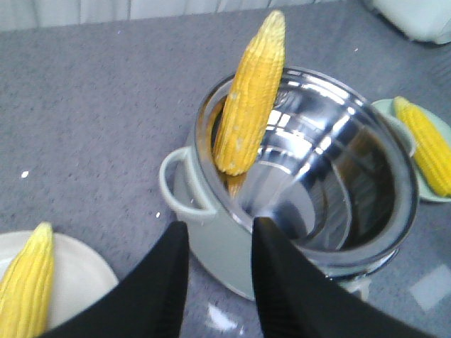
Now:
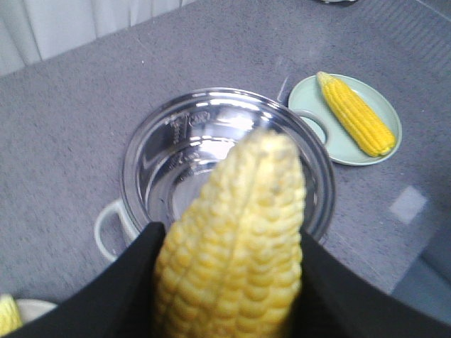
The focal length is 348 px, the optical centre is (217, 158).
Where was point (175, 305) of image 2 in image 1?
moved
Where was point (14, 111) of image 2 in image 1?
[92, 56]
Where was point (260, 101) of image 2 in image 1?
[347, 96]
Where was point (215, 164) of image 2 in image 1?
[279, 155]
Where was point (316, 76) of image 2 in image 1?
[393, 100]
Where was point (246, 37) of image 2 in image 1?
[325, 50]
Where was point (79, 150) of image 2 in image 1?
[145, 108]
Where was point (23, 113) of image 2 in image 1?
[100, 60]
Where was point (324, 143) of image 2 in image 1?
hidden
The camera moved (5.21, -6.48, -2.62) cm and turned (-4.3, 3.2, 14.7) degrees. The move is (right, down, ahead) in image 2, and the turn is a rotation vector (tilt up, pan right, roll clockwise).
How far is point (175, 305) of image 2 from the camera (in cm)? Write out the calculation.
In image 1: it moved, so can't triangulate
Depth ≈ 8.7 cm
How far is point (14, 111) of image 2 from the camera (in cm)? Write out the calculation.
In image 1: (92, 56)
Lens distortion: small
Without the rotation = (92, 56) rotated by (4.3, -3.2, -14.7) degrees = (40, 64)
Disparity in y = 64 - 111 = -47 px
Pixels from centre = 64 - 158 = -94 px
Depth = (focal length × move down - pixels from centre × move ahead) / disparity = (348 × (-6.48) - (-94) × (-2.62)) / (-47) = (-2255.04 - 246.28) / (-47) = -2501.32 / (-47) = 53.2 cm
